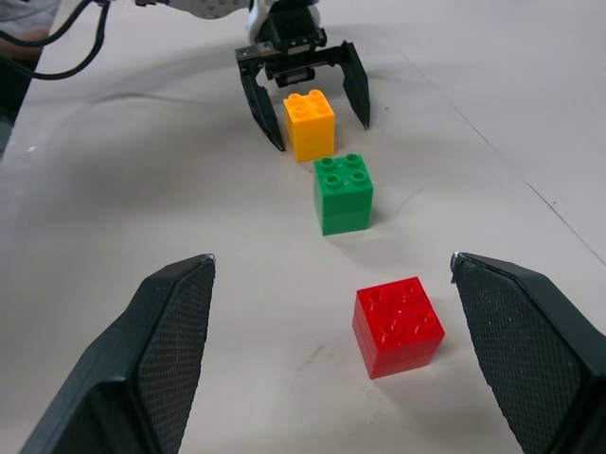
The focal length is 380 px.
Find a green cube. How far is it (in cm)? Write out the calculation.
Pixel: (344, 183)
Endpoints: (338, 158), (349, 231)
Size in the image = sqrt((349 - 338)^2 + (231 - 158)^2) = 74 px
Real size: about 4.5 cm
Distance = focal length * real size / size in the image = 380 * 4.5 / 74 = 23.1 cm
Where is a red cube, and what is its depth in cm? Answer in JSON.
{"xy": [399, 330], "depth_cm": 15.2}
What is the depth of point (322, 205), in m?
0.216
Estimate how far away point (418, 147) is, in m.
0.286
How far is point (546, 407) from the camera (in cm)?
6.4
